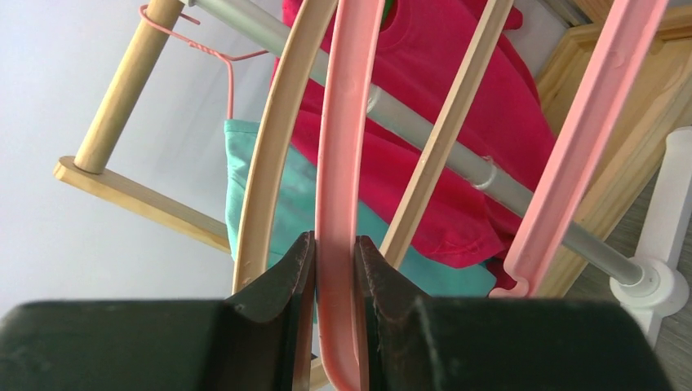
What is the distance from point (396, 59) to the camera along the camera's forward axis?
37.7 cm

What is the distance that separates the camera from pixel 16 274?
50.6 cm

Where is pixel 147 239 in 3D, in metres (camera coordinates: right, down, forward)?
(-0.296, 0.060, 0.535)

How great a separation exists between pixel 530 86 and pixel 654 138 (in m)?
0.18

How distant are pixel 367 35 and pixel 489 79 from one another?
0.38m

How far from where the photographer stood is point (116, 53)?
1.480 ft

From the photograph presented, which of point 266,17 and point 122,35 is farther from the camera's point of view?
point 122,35

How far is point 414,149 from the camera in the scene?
0.32 meters

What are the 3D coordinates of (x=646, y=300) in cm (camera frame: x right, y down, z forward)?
(30.2, 10.0, 34.6)

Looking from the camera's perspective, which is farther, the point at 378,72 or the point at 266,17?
the point at 378,72

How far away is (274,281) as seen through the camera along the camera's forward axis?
0.09 m

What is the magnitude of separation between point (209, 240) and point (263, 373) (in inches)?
15.47

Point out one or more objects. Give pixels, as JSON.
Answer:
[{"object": "beige hanger", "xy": [274, 138]}]

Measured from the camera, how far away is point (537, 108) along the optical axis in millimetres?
460

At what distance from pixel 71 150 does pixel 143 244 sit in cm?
16.3

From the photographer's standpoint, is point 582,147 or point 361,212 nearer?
point 582,147

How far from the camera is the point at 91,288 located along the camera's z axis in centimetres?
53.8

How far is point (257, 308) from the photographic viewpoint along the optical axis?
0.07m
